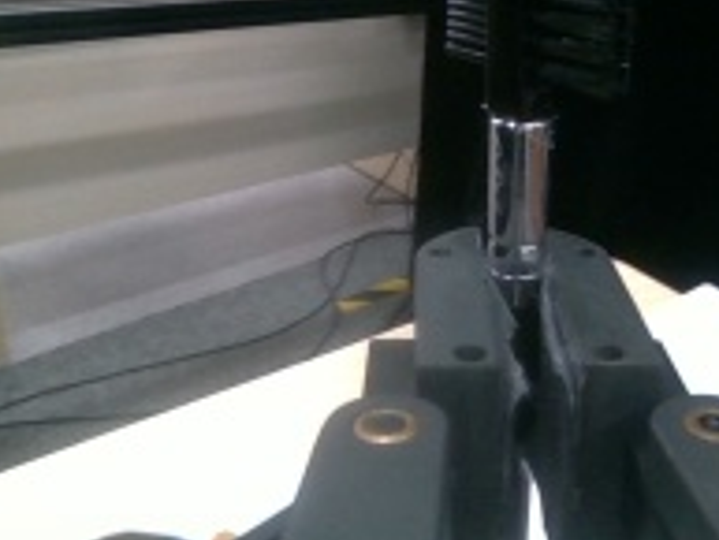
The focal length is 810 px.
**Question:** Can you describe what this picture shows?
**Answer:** A dark grey gripper grasps a slender black and chrome item over a white surface, with cables on a grey-green floor and a beige panel in the background.

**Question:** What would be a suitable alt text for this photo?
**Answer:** A dark gripper holds a slim black object with a shiny metal band above a bright white surface.

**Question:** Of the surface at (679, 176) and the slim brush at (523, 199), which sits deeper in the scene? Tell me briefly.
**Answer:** My answer is the surface at (679, 176).

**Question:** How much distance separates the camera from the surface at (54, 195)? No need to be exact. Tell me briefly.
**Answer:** That's 1.4 m.

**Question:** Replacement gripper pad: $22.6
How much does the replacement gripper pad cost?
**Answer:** The replacement gripper pad costs $22.6.

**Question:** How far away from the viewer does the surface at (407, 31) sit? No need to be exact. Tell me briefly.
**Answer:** Estimated at 1.8 m.

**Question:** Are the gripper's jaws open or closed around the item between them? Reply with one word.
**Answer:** Closed

